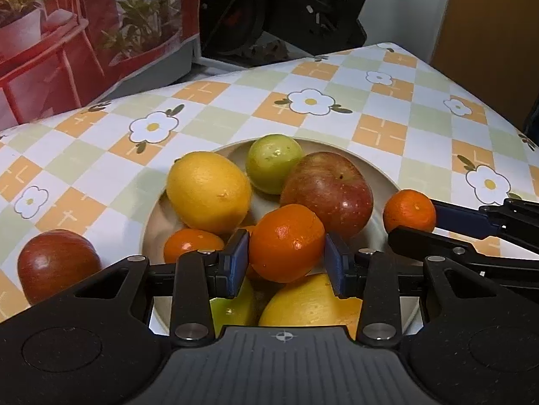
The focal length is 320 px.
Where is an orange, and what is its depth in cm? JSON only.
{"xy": [286, 242], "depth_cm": 13.6}
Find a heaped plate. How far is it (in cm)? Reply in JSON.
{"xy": [373, 168], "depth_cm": 25.4}
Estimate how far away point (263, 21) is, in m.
1.179
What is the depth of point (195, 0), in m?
1.072
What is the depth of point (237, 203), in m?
0.204
